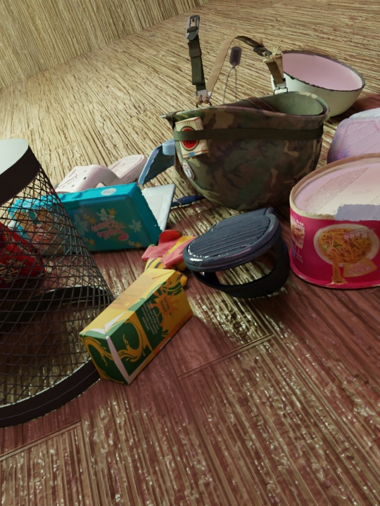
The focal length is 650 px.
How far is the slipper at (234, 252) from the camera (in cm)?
69.7
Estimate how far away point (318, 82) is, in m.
1.024
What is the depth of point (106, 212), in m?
0.895
